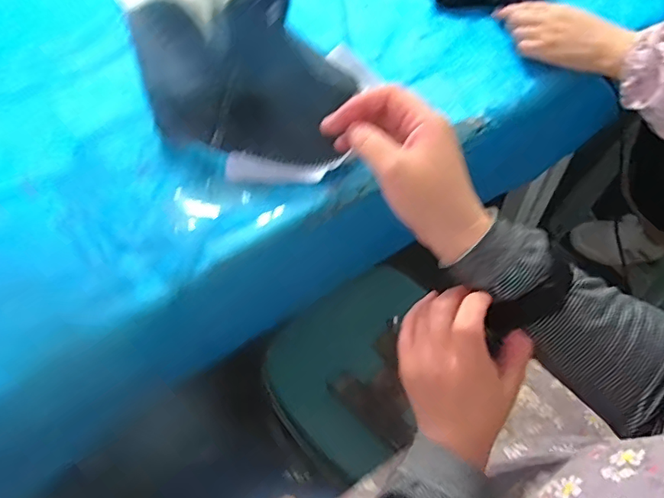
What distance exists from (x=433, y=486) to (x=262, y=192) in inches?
12.53

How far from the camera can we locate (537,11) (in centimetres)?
57.9

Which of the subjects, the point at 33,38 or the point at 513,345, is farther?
the point at 33,38

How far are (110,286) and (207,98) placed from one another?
0.667 ft

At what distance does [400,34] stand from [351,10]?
7.5 cm

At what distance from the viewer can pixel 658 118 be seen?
543mm

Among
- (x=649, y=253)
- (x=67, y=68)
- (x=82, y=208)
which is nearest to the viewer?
(x=82, y=208)

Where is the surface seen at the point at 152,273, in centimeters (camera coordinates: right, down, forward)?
(-16.8, 2.2, 51.8)

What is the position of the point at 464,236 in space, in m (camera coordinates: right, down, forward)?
(0.093, -0.009, 0.361)

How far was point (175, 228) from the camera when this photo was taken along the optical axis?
0.54m

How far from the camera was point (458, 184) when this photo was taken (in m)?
0.37

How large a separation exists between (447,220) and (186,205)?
0.29 metres

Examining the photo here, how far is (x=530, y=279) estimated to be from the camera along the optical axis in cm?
35.5

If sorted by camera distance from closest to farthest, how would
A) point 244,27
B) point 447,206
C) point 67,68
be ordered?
1. point 447,206
2. point 244,27
3. point 67,68

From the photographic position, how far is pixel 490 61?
0.63 m

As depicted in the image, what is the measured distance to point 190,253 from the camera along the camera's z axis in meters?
0.53

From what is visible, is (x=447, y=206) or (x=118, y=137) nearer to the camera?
(x=447, y=206)

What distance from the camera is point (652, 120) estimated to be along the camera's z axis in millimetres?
552

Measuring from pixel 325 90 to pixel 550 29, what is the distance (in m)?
0.28

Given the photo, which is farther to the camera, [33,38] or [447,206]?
[33,38]

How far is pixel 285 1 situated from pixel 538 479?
478mm

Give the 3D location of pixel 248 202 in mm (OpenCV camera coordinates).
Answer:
(-83, -48, 544)

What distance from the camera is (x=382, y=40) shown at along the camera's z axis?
660mm
